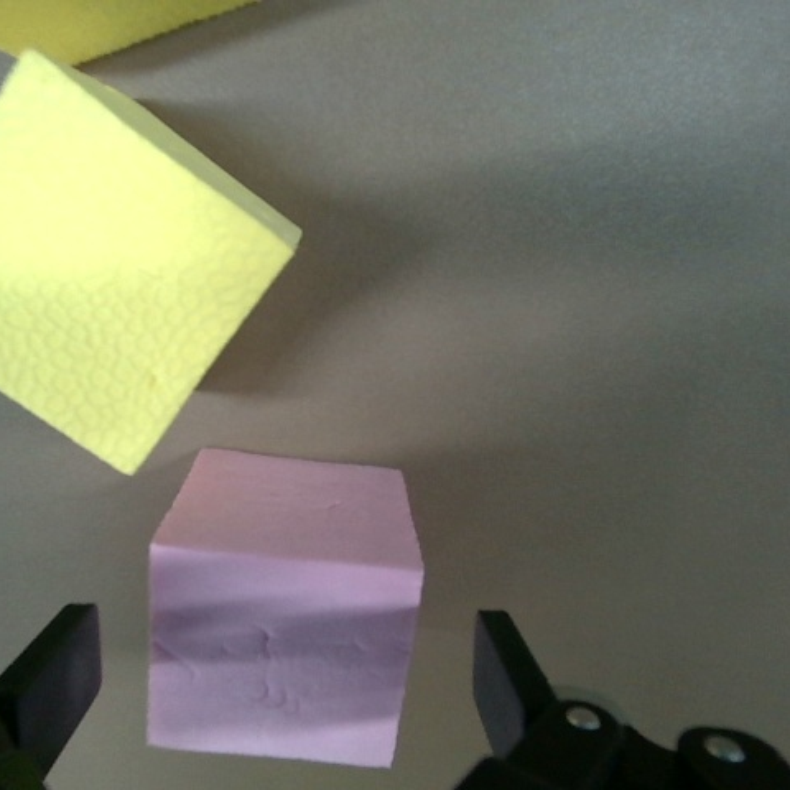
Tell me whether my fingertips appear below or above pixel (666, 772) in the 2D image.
above
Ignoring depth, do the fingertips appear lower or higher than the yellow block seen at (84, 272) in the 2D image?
lower
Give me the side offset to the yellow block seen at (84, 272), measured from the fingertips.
3.6 centimeters left
